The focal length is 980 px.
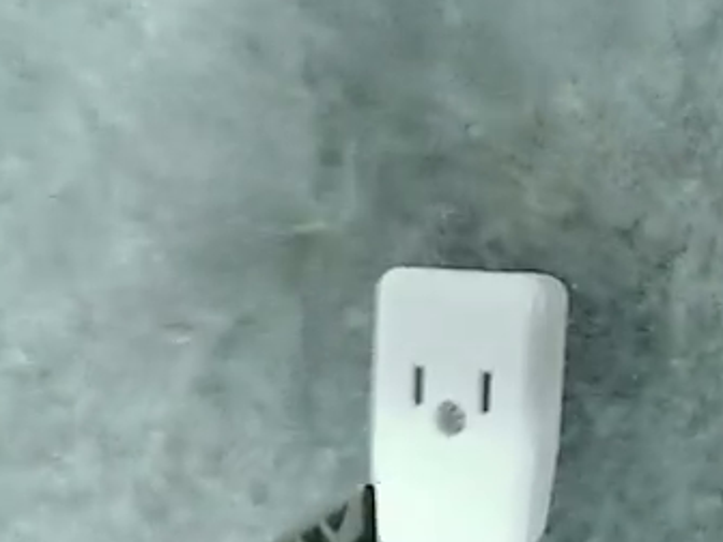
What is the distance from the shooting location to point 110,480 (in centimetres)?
19.9

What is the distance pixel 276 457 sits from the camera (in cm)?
18.7

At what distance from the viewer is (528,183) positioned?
163 mm

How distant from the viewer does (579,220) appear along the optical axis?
16.0 centimetres

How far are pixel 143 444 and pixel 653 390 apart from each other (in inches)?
3.93

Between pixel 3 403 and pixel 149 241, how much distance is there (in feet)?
0.157

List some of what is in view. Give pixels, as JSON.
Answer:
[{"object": "rectangular white outlet socket", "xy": [470, 409]}]

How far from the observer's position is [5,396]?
20.4cm

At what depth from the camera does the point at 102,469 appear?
0.199 m

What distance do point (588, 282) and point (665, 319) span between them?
1.4 cm

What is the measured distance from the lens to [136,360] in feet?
0.636

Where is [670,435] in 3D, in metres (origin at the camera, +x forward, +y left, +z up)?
(0.158, -0.052, -0.028)

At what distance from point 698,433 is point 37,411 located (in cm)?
12.9

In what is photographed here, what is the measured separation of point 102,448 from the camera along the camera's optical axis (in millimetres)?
199

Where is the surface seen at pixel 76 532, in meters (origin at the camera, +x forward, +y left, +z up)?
(0.203, 0.058, -0.053)
